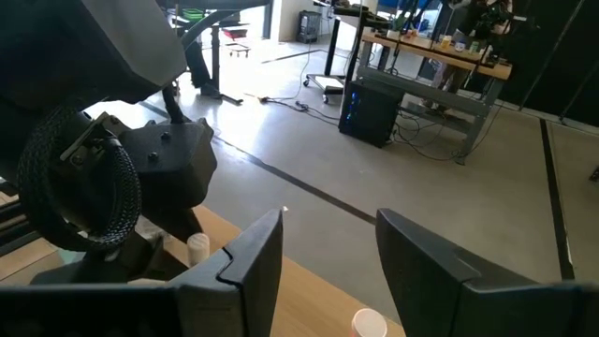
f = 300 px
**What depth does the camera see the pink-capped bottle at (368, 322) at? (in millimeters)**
About 235 mm.

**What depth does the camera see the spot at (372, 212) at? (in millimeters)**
About 1976 mm.

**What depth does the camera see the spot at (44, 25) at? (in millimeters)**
About 124 mm.

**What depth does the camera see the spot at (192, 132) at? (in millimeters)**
About 201 mm.

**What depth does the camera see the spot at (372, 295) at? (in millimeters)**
About 1452 mm.

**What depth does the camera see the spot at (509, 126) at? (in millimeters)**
About 3757 mm.

